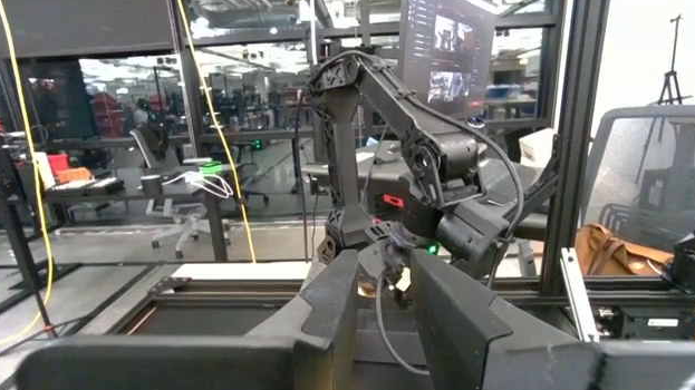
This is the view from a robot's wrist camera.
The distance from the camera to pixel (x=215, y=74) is 347 cm.
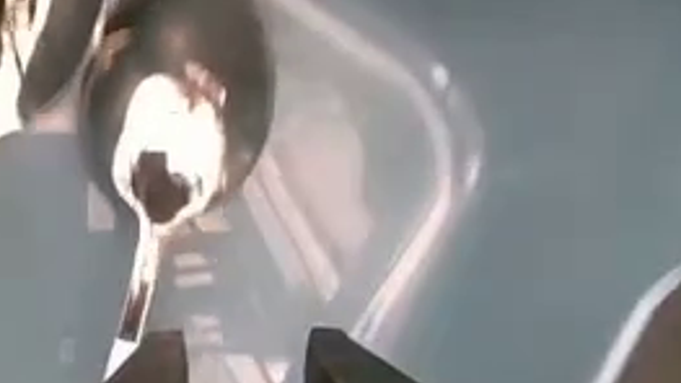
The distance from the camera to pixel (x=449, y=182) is 18 cm.
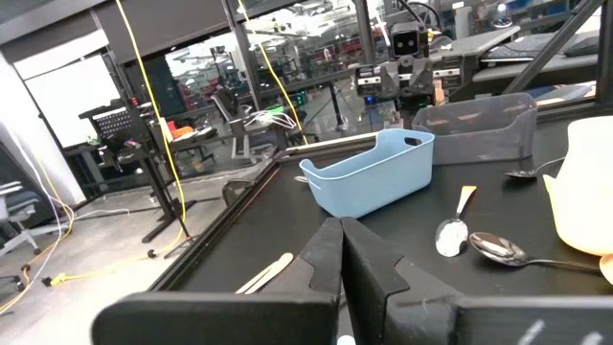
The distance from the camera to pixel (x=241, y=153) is 315 cm.
